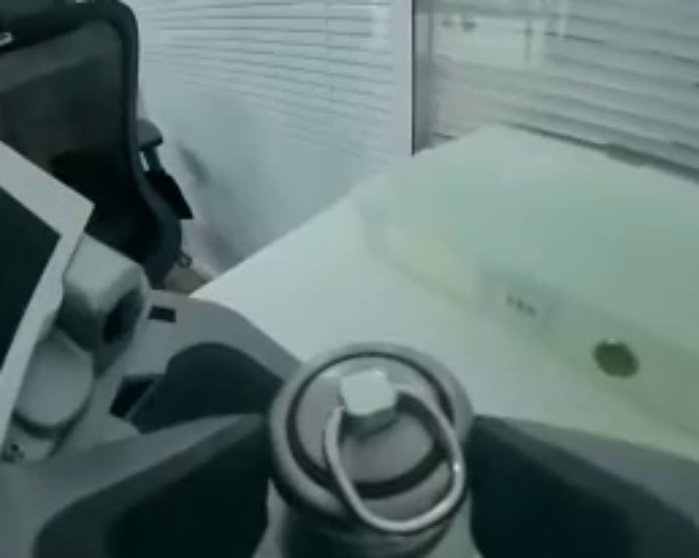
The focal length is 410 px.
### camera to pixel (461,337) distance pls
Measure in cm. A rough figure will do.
approx. 28 cm

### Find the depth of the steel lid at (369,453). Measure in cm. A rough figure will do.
approx. 9 cm

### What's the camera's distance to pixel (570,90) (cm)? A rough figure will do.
approx. 38 cm

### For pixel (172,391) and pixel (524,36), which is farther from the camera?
pixel (524,36)

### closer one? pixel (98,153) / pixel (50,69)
pixel (50,69)

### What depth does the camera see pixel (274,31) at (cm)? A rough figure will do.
approx. 62 cm

